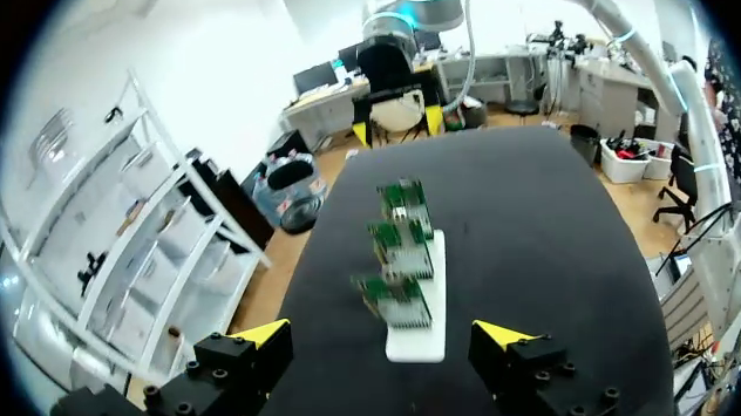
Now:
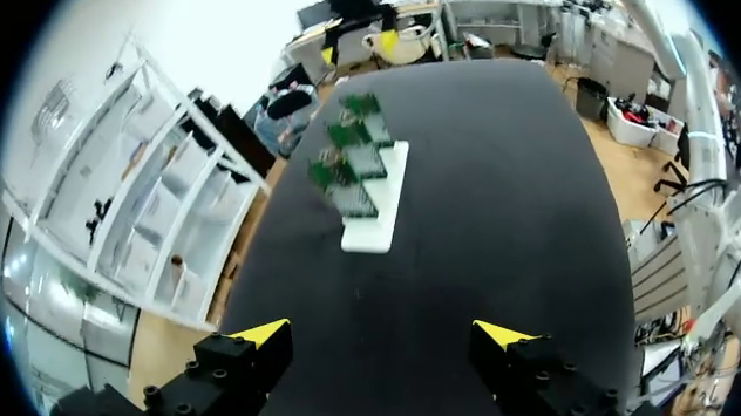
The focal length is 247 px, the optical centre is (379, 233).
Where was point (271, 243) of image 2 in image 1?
[296, 347]
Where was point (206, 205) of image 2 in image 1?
[205, 275]
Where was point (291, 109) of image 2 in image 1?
[292, 179]
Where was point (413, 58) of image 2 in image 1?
[411, 124]
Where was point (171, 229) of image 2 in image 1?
[168, 296]
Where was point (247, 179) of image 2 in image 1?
[247, 251]
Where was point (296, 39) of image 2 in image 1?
[293, 104]
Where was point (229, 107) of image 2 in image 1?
[227, 172]
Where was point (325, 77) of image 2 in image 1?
[321, 145]
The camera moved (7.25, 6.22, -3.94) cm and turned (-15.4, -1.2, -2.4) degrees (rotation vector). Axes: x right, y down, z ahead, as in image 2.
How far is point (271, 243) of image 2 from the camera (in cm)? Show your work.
Same point in image 1: (296, 347)
Lens distortion: too large to triangulate
Estimated depth ≈ 44.3 cm
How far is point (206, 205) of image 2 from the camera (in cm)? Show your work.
Same point in image 1: (205, 275)
Lens distortion: too large to triangulate
Estimated depth ≈ 140.8 cm
